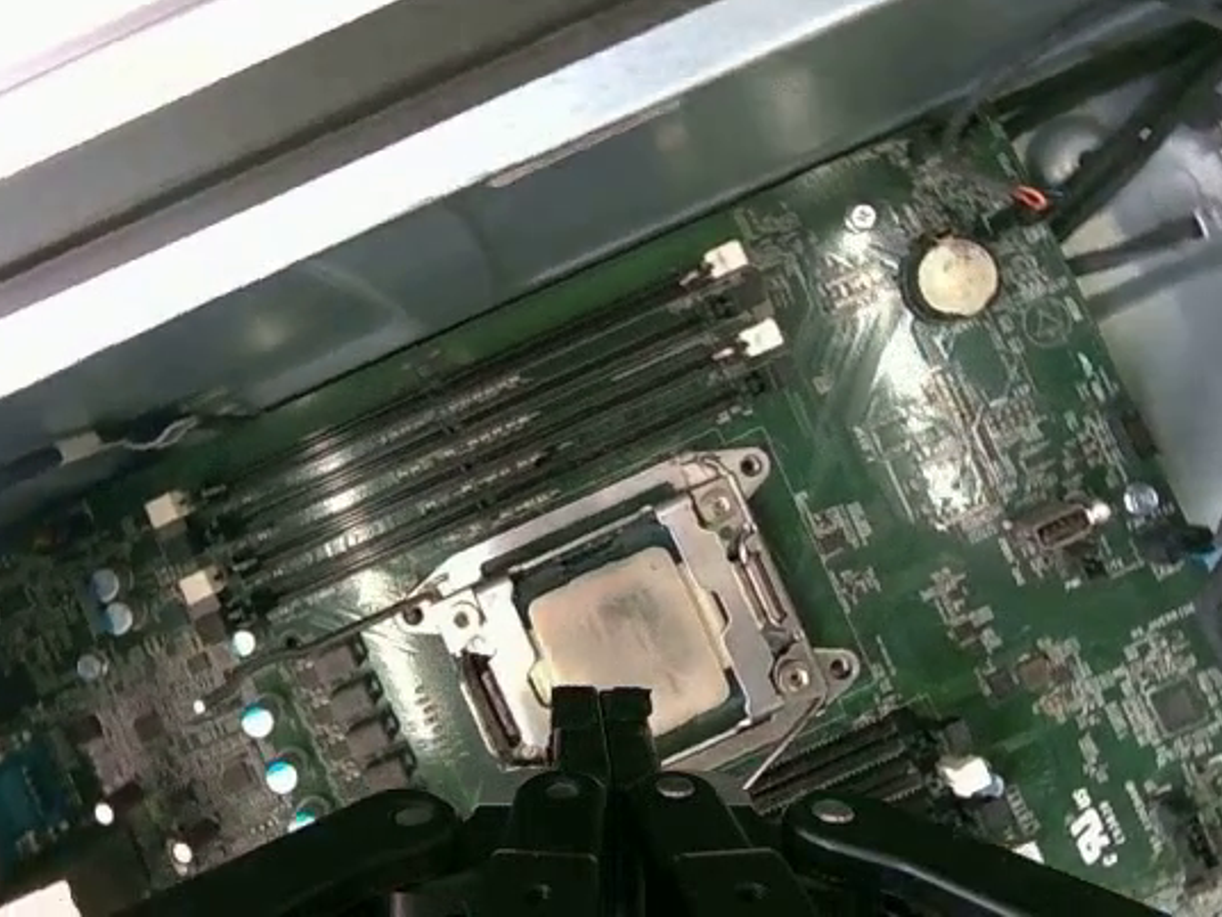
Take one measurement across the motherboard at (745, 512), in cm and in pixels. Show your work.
Physical size ≈ 28.1 cm
Opposite edges: (87, 496), (1184, 524)
Apparent size = √((1184 − 87)² + (524 − 496)²) = 1097 px
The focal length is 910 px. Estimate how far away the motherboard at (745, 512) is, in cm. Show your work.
Distance from the camera = focal length × physical size ÷ apparent size = 910 × 28.1 ÷ 1097 = 23.3 cm
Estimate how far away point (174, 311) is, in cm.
8.4
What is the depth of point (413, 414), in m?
0.231
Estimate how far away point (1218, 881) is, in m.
0.226
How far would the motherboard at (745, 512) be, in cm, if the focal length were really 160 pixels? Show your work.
Distance from the camera = focal length × physical size ÷ apparent size = 160 × 28.1 ÷ 1097 = 4.1 cm
